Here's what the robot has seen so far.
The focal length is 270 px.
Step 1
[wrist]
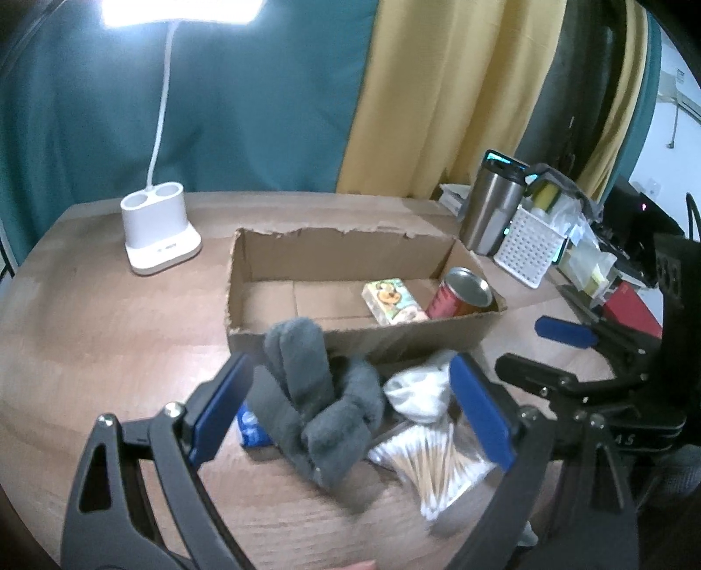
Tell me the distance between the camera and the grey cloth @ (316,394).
15.6 cm
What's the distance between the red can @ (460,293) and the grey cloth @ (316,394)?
15.9 cm
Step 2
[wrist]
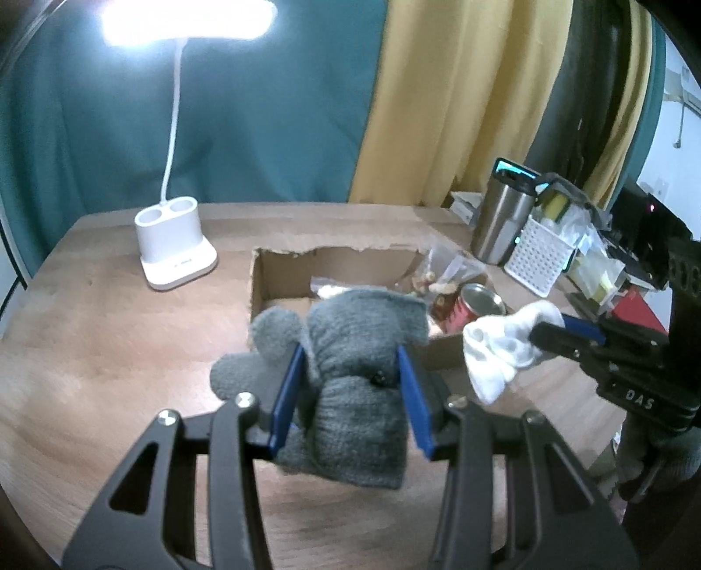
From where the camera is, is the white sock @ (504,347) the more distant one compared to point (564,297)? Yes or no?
no
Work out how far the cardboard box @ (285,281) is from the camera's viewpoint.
28.1 cm
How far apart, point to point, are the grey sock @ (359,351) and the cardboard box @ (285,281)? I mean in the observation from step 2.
18.7 cm
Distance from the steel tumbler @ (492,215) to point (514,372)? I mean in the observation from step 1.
33.8 cm
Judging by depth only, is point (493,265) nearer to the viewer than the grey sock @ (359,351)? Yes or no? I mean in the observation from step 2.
no
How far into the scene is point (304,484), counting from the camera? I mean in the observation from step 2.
15.9 cm
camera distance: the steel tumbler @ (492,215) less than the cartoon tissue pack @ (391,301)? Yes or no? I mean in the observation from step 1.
no
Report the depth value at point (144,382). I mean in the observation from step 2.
18.3 cm
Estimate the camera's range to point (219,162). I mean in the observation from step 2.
39.7 cm
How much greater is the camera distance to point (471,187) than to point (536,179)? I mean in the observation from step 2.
23.4 cm
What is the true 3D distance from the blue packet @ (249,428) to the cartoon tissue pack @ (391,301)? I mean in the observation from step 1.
17.6 cm
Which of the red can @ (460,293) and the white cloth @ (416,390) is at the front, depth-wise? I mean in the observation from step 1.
the white cloth
